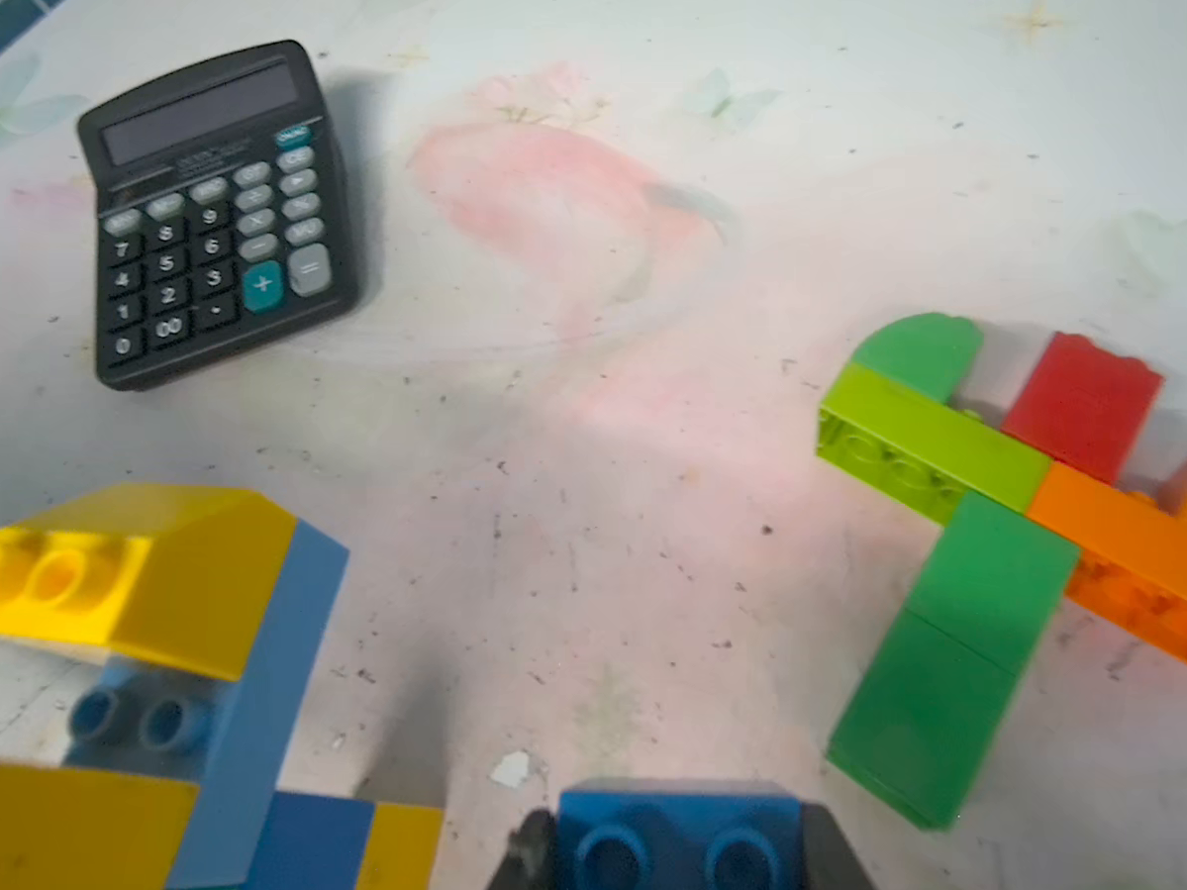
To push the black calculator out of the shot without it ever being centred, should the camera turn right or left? Right
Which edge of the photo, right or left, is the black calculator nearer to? Left
